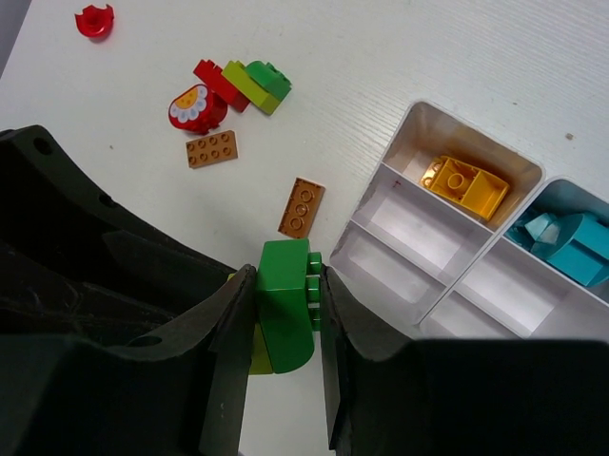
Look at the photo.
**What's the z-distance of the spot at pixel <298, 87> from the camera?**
415 mm

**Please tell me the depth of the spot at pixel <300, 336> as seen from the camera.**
145 mm

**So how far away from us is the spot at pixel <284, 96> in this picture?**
416 mm

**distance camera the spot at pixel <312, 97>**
410 mm

